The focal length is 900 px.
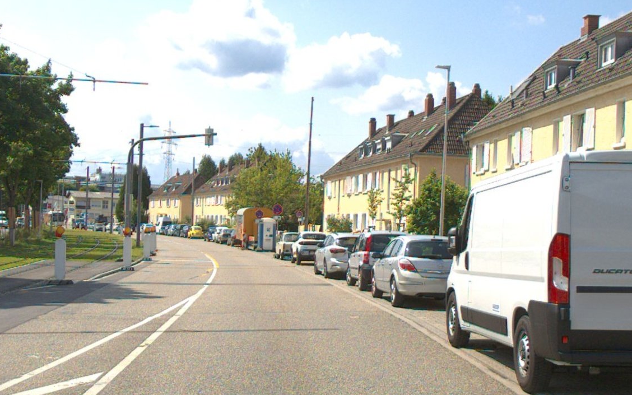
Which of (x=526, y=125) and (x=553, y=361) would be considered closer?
(x=553, y=361)

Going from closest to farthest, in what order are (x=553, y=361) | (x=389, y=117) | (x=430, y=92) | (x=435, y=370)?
(x=553, y=361) → (x=435, y=370) → (x=430, y=92) → (x=389, y=117)

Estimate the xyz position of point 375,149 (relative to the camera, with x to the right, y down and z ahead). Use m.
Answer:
(4.66, -3.52, 71.09)

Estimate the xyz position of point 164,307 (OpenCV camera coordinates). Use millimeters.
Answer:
(-2881, 2005, 17065)

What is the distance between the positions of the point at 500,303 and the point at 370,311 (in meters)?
6.97

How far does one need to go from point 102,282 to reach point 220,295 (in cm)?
559

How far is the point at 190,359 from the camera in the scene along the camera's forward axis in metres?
10.2

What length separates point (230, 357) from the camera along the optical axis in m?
10.6

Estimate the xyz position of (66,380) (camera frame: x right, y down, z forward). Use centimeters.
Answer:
(-243, 170, 867)

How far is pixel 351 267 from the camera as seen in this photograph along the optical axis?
2605cm

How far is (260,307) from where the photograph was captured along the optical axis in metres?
17.5

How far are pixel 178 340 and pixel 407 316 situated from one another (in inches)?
206

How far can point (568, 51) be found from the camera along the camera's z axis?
42.2m

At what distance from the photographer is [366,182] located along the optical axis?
7079 centimetres

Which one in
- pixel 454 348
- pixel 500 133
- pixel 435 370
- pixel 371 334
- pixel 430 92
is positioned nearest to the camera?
pixel 435 370

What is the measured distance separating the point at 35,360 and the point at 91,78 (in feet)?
100

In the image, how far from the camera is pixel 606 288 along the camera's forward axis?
821 cm

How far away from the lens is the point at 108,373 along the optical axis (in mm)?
9172

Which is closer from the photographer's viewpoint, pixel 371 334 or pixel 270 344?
pixel 270 344

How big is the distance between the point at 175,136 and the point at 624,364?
3395 cm

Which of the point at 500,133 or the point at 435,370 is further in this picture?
the point at 500,133

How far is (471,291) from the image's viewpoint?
1139 cm

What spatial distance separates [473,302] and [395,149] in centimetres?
5351
